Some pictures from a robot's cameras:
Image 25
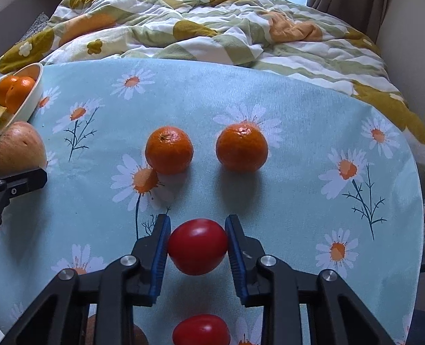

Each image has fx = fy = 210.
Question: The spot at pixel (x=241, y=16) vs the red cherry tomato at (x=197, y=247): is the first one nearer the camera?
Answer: no

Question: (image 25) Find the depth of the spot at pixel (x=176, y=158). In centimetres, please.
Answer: 14.4

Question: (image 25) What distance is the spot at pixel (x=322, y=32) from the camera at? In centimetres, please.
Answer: 56.2

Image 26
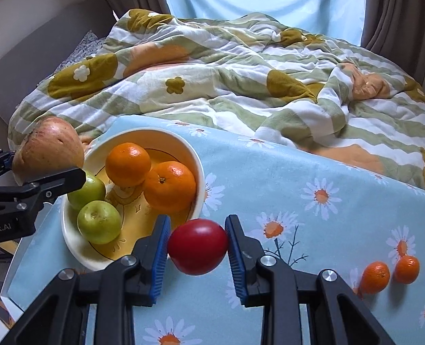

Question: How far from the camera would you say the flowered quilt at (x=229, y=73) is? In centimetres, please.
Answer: 62.7

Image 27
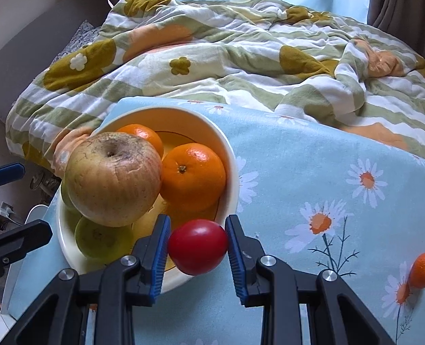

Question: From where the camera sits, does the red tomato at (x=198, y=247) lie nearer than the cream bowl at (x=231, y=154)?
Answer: yes

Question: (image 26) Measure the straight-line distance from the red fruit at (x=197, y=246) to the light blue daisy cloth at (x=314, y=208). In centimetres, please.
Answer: 18.4

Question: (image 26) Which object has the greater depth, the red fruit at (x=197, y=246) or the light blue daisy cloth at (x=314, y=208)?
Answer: light blue daisy cloth

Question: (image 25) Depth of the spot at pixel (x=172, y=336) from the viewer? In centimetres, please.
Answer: 9.9

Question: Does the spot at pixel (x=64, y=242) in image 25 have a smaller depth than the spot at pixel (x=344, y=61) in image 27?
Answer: yes

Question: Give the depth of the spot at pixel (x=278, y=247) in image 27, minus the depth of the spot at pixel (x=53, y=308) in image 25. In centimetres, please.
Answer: 12.5

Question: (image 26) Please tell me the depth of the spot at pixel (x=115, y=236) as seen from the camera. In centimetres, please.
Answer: 21.2

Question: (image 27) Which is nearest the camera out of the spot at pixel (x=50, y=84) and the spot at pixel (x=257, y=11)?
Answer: spot at pixel (x=50, y=84)

